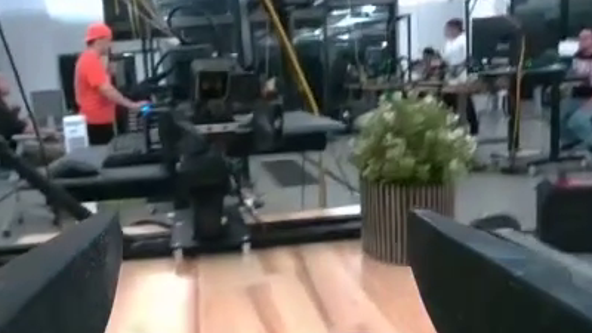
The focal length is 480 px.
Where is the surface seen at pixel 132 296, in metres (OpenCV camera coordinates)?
(-0.215, 0.171, 0.613)

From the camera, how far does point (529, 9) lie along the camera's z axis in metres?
5.064

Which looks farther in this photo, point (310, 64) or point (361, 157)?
point (310, 64)

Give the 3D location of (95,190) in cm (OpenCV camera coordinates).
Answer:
(-47.2, 5.7, 108.0)

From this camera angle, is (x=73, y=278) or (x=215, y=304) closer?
(x=73, y=278)

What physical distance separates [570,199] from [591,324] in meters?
3.119

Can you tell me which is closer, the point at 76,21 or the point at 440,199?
the point at 440,199

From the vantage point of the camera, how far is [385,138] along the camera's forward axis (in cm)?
67.2

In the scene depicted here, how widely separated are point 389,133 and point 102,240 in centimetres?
60.8

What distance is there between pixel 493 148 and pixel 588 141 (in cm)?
78.3

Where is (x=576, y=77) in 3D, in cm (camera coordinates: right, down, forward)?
(254.8, -82.6, 476.5)

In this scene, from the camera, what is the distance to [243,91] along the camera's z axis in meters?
0.619

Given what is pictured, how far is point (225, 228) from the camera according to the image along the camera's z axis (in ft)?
2.599

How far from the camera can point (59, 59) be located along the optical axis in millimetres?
4797

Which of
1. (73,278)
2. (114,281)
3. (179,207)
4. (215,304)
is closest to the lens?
(73,278)

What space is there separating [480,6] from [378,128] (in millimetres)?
4989

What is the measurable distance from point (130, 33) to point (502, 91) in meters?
3.725

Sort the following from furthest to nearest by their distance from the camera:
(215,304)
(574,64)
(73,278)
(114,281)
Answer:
1. (574,64)
2. (215,304)
3. (114,281)
4. (73,278)

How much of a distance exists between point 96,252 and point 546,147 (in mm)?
5445

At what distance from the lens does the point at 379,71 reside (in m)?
5.190

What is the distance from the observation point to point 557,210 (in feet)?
9.338

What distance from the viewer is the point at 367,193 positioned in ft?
2.334

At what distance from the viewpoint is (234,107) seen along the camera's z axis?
614 mm
